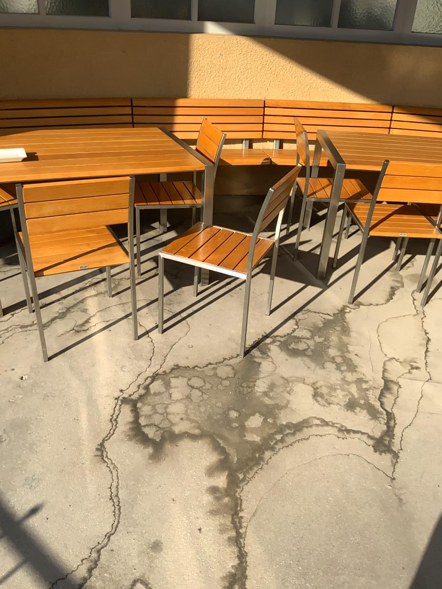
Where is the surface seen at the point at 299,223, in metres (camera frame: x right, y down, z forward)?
(0.60, -0.54, 3.84)

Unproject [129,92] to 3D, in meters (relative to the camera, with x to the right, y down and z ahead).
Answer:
(-0.72, -1.56, 3.84)

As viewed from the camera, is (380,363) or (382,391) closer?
(382,391)

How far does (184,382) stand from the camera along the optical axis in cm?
223

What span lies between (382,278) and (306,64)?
198 cm

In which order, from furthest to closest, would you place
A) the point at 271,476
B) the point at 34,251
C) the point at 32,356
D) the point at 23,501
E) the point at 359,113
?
the point at 359,113 → the point at 32,356 → the point at 34,251 → the point at 271,476 → the point at 23,501

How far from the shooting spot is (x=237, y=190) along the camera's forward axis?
4293 mm

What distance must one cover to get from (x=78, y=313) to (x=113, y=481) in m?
1.11

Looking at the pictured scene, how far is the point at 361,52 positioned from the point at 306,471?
349 cm

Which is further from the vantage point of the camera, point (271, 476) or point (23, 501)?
point (271, 476)

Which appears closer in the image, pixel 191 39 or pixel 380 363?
pixel 380 363

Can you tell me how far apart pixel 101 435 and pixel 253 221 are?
8.56 ft

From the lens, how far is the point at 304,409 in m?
2.12

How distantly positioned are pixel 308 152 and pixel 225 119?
760mm

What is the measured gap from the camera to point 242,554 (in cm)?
154

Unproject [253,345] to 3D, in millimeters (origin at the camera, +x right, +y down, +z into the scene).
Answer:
(158, 265, 2496)

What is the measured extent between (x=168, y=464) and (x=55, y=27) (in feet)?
10.4

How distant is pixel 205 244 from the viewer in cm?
244

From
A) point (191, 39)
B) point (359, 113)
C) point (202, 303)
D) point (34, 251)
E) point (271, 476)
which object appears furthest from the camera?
point (359, 113)

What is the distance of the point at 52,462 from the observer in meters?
1.80

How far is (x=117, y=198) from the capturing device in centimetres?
203

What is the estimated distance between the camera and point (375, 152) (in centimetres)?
385

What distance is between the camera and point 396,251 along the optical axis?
11.6 ft
